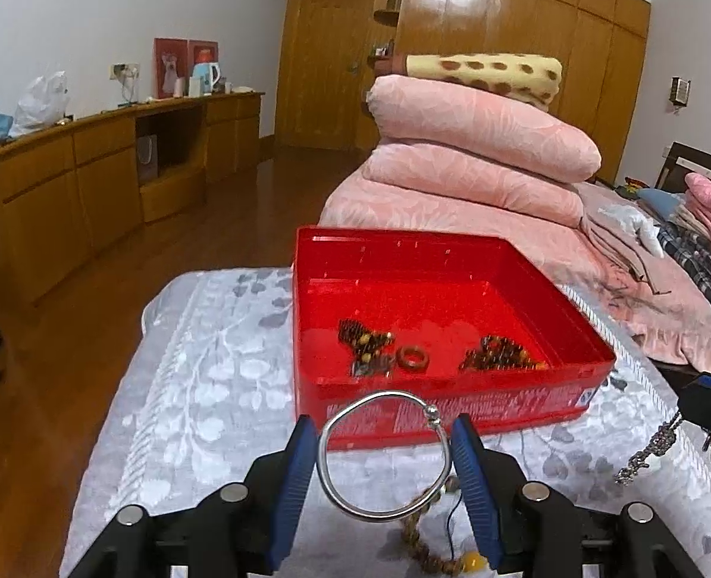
which nearer the leaf-patterned tablecloth at pixel (194, 375) or the red box at pixel (325, 256) ... the leaf-patterned tablecloth
the spot at (105, 146) range from camera ... 120 cm
Euclidean the leaf-patterned tablecloth at pixel (194, 375)–the red box at pixel (325, 256) ... 19 cm
distance the spot at (216, 475) to the spot at (467, 24) ... 344 cm
camera range to the spot at (379, 371) ... 28 cm
